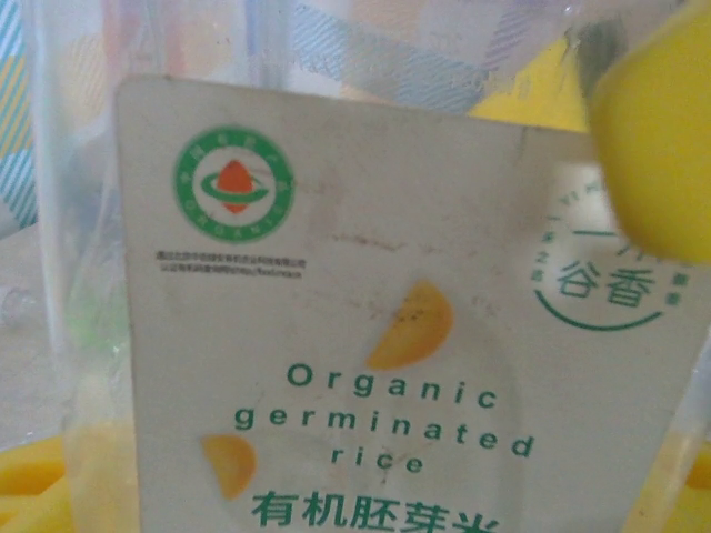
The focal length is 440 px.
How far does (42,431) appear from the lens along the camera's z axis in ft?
1.132

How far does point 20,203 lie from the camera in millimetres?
471

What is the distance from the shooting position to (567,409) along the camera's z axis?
6.0cm

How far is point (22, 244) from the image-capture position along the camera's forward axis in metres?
0.462

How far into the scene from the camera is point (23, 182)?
46.3 centimetres

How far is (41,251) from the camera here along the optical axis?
46.2 cm

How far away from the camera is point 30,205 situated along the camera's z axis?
48.2 cm

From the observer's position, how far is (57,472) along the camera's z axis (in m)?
0.070

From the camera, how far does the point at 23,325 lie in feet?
1.319
